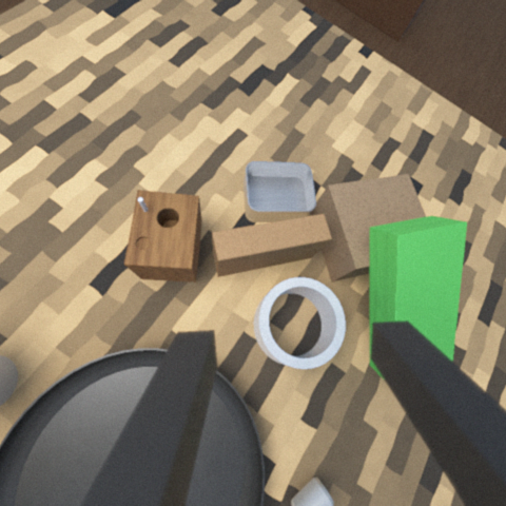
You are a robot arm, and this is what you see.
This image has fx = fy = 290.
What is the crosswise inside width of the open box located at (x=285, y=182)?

3 in

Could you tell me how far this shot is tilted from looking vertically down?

19°

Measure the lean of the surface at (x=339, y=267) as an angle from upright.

0°

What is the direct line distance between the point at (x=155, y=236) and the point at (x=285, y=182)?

8 in

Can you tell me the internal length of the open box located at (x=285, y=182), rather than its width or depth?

3 in

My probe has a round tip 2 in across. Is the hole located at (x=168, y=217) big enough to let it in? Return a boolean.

false

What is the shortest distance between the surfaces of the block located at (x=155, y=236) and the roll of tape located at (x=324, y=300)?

3 in

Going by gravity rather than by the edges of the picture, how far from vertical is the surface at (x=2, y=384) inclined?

8°

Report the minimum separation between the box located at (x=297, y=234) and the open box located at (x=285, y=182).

1 in

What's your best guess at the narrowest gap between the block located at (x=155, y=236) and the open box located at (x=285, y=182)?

2 in

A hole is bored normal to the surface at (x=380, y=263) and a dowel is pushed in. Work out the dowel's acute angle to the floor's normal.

90°

